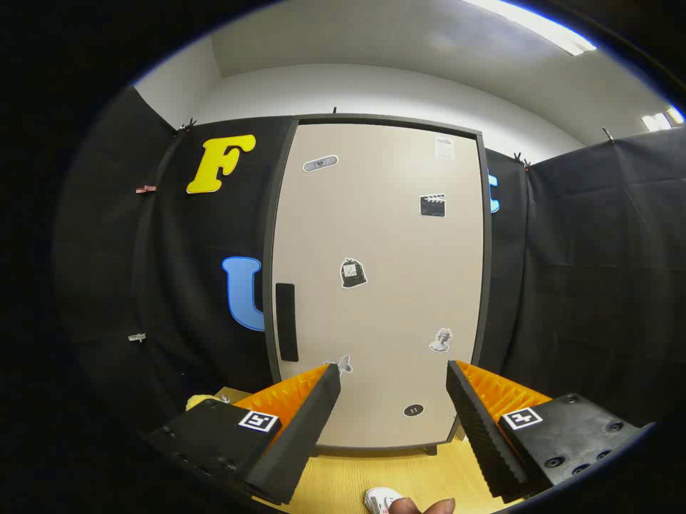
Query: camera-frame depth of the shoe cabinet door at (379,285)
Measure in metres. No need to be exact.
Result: ~0.35 m.
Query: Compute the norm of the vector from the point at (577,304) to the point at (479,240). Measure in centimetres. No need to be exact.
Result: ~77 cm.
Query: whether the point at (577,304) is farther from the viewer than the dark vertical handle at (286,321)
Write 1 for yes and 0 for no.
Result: 1
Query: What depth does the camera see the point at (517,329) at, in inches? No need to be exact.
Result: ~34 in.
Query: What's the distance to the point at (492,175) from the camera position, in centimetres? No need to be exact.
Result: ~92 cm.
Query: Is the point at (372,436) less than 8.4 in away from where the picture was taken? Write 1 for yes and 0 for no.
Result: 0
